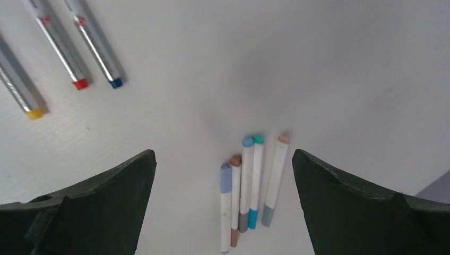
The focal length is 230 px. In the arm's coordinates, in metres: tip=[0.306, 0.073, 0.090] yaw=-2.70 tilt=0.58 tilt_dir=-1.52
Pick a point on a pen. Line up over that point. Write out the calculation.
Pen: at (89, 34)
Where the gripper would land: (204, 115)
Gap right in the picture ≈ -0.088 m
Gap up in the picture ≈ 0.074 m
Picture right, in the arm's axes = (cos(yaw), sin(yaw)) = (cos(-2.70), sin(-2.70)) = (-0.904, -0.427)
Picture up, in the arm's axes = (-sin(yaw), cos(yaw)) = (0.427, -0.904)
Move = gap right * picture right + gap up * picture up = -0.088 * (-0.904, -0.427) + 0.074 * (0.427, -0.904) = (0.111, -0.029) m
New position = tip + move = (0.306, 0.073) + (0.111, -0.029) = (0.417, 0.044) m
Distance to move = sqrt(0.111^2 + (-0.029)^2) = 0.115 m
Lined up before the move (within 0.02 m)? 0.115 >= 0.02, so no
